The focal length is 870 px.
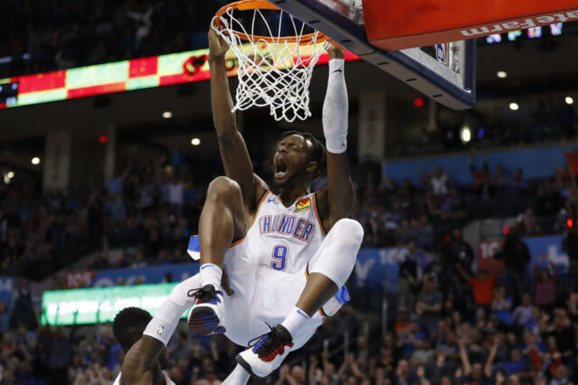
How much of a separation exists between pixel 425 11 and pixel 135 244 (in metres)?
14.0

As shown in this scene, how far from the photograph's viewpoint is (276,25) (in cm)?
1295

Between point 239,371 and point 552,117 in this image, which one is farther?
point 552,117

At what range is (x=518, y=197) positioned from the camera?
1525 cm

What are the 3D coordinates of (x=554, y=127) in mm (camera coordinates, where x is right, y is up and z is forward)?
(4983, 1214, 16422)

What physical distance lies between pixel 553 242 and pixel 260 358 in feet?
30.6

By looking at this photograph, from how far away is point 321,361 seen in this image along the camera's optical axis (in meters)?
13.3

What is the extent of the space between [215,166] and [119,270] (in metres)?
4.44

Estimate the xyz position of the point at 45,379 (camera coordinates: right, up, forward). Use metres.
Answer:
(-4.18, -3.20, 15.00)

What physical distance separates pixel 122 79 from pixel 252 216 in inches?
551

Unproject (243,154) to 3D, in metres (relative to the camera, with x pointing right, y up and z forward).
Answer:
(-0.31, 0.26, 5.98)

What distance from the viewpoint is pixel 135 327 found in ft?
19.5

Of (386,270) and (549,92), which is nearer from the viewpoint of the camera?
(386,270)

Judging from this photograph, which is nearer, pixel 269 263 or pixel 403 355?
pixel 269 263

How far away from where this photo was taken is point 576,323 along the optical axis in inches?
451

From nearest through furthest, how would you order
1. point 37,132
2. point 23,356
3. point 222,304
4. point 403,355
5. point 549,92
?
1. point 222,304
2. point 403,355
3. point 23,356
4. point 549,92
5. point 37,132

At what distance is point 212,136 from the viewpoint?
22797 millimetres

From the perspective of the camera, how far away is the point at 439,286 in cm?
1303

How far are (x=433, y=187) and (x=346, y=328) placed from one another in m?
4.11

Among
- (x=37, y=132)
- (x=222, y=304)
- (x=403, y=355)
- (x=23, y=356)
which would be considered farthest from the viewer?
(x=37, y=132)

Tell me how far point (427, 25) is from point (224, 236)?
1.75 m

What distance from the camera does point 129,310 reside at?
6023 mm

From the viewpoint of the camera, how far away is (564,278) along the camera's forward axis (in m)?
12.5
